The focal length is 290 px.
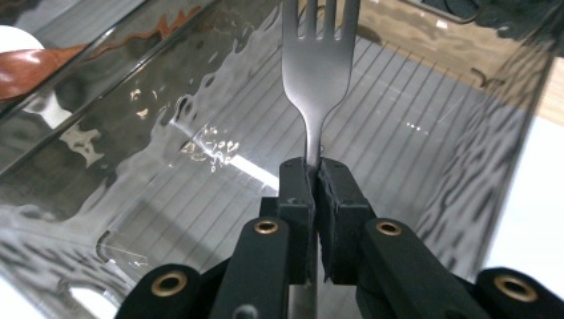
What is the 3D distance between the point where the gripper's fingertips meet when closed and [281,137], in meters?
0.087

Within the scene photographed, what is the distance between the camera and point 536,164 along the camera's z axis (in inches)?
7.41

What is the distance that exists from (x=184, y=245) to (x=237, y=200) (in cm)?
4.0

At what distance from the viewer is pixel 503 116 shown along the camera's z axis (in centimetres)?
14.3

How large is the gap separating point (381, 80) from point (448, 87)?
0.051 meters

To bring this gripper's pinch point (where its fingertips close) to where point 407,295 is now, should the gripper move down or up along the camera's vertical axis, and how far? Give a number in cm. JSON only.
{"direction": "down", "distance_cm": 1.7}

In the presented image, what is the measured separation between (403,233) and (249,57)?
0.171m

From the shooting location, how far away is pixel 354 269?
7.6cm

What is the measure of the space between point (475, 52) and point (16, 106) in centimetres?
26.9

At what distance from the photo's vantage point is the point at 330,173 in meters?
0.093

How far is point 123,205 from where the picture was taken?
0.561 feet

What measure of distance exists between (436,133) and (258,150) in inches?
4.82

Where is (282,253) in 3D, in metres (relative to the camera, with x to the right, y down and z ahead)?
(0.000, 0.020, 0.060)

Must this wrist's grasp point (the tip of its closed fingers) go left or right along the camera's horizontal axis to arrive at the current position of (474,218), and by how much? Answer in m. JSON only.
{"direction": "right", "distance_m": 0.065}

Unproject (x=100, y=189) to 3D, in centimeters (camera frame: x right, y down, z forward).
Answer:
(-9.3, 1.5, 14.8)

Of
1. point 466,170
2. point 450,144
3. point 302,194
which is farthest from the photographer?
point 450,144

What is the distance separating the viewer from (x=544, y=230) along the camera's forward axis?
17.0 centimetres

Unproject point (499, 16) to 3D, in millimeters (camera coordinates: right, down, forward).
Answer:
(141, -92, 186)

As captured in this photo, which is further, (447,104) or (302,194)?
(447,104)

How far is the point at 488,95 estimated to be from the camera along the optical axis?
0.193 m

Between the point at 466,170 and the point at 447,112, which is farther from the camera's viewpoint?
the point at 447,112

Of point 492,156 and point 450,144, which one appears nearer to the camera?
point 492,156

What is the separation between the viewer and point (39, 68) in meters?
0.191

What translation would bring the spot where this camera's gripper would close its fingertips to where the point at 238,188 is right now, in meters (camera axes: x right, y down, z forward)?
(-0.036, 0.011, 0.069)

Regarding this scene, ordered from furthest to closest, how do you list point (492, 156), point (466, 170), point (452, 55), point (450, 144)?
1. point (452, 55)
2. point (450, 144)
3. point (466, 170)
4. point (492, 156)

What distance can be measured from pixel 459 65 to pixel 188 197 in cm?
21.9

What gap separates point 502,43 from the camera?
19.4cm
